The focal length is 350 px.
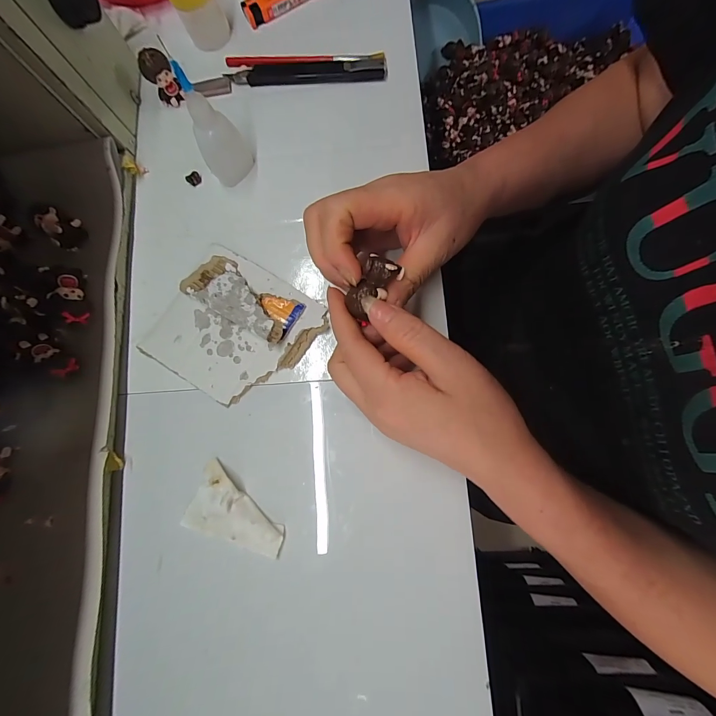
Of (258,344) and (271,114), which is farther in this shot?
(271,114)

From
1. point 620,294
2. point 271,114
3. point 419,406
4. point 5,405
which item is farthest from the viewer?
point 271,114

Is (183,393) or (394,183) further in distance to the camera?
(183,393)

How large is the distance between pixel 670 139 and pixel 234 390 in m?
0.297

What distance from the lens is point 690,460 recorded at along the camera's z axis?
167 mm

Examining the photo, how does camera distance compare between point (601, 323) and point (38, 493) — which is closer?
point (601, 323)

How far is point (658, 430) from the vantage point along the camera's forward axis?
0.183 meters

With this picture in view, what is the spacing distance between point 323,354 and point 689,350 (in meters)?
0.211

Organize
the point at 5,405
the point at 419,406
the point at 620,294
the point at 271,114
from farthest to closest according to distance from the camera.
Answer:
the point at 271,114, the point at 5,405, the point at 620,294, the point at 419,406

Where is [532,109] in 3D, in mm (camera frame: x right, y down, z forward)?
(324, -464, 643)

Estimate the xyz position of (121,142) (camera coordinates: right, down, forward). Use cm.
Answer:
(-20.0, -18.3, 29.3)

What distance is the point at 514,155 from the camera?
244 millimetres

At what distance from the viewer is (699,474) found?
16.3cm

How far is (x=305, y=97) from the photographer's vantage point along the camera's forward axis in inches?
12.08

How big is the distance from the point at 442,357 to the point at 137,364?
23.4 cm

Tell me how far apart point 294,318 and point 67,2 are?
0.876 feet

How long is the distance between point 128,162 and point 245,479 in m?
0.277

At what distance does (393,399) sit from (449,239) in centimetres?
11.0

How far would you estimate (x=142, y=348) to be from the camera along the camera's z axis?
27.1 centimetres

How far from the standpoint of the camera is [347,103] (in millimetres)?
303

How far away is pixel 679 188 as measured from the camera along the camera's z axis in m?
0.166

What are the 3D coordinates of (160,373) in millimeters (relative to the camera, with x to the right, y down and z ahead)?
(-154, 12, 269)

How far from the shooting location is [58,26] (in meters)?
0.238
